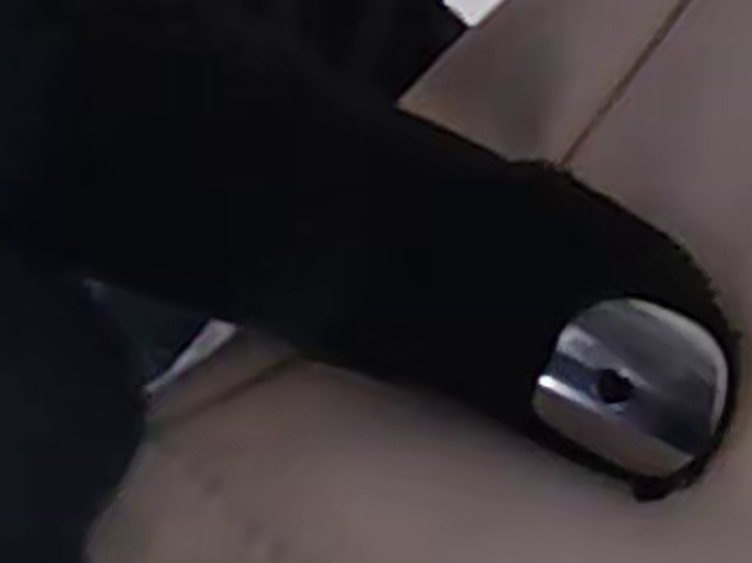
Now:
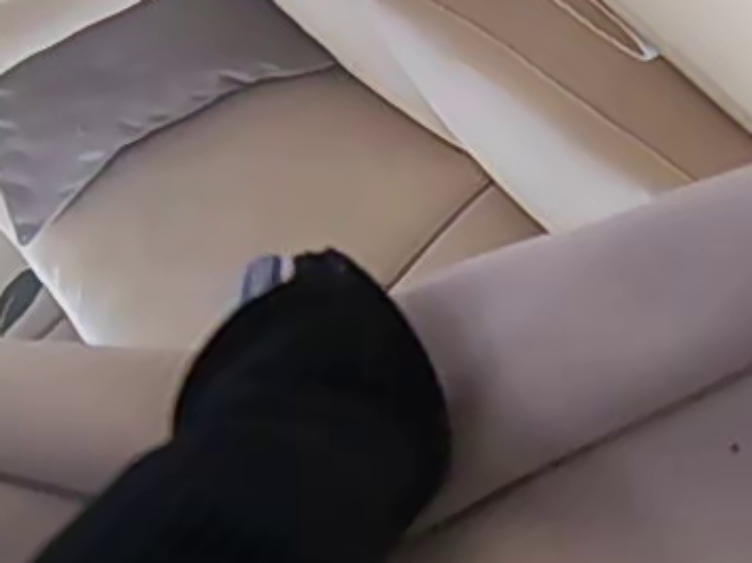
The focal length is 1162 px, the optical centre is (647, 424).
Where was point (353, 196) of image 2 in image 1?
hidden
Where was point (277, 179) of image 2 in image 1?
hidden
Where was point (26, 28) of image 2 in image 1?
hidden
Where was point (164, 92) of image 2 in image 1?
hidden
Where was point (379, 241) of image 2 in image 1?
hidden
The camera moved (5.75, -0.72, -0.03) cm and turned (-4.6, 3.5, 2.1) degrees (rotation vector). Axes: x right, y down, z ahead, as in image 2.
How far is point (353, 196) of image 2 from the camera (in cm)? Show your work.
Match in image 1: hidden, so can't triangulate
Depth: about 58.2 cm
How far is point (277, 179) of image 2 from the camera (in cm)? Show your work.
Match in image 1: hidden, so can't triangulate
Depth: about 59.7 cm
